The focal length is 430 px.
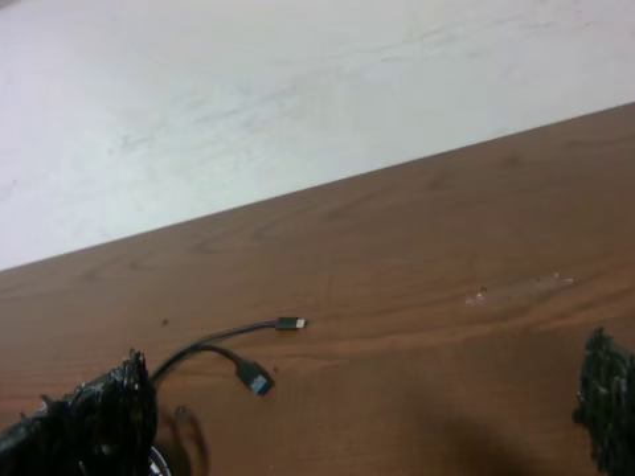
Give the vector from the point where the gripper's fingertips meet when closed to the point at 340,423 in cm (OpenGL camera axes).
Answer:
(0.8, -9.1, -19.4)

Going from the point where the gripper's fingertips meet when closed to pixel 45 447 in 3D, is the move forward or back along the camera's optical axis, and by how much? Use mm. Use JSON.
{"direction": "back", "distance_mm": 26}

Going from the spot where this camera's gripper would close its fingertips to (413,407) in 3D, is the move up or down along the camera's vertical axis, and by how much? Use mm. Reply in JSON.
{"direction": "down", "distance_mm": 77}

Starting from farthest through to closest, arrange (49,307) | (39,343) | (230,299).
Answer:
(49,307) > (39,343) > (230,299)

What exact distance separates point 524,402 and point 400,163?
0.41 meters

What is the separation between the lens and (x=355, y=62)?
541 millimetres

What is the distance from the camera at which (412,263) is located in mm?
402

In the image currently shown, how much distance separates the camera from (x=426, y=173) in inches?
21.50

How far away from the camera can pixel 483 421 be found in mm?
250

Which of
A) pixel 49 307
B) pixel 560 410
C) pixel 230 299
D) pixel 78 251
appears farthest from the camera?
pixel 78 251

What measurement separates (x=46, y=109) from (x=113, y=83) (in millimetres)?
119

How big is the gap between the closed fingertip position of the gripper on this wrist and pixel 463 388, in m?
0.21

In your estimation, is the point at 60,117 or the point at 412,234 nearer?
the point at 412,234

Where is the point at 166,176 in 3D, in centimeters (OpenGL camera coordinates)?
(-23.0, 9.4, -67.9)

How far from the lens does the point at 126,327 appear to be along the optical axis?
0.50 metres

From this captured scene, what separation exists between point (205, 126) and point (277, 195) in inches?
5.52

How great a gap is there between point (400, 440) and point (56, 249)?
2.447 feet

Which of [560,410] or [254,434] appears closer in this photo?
[560,410]

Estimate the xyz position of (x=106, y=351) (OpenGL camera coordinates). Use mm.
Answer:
(-223, -120, -477)

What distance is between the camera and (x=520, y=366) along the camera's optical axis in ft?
0.88

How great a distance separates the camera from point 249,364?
0.36 meters

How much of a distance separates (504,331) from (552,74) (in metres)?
0.38

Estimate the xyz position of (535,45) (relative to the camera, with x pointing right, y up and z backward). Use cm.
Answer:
(26.4, 23.3, -49.4)

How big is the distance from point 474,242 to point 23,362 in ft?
1.71

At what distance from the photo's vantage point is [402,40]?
1.700ft

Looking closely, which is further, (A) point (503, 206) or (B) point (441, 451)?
(A) point (503, 206)

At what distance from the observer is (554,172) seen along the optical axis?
0.44 meters
